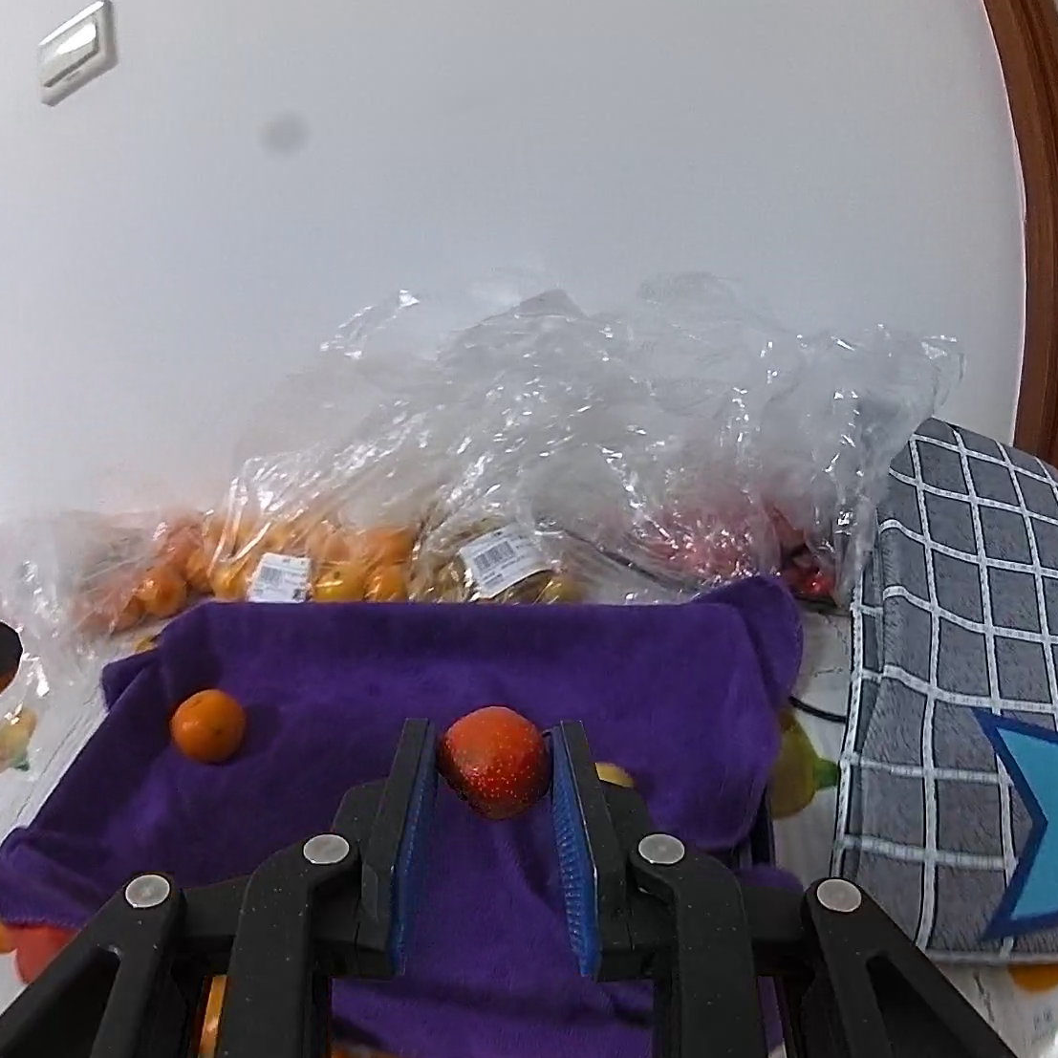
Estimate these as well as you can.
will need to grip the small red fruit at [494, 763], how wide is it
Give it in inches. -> About 0.8 inches, judging by the image.
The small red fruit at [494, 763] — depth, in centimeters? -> Roughly 11.1 centimeters.
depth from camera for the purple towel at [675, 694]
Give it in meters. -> Its depth is about 0.269 meters.
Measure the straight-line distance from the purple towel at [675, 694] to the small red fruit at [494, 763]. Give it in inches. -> Somewhere around 7.1 inches.
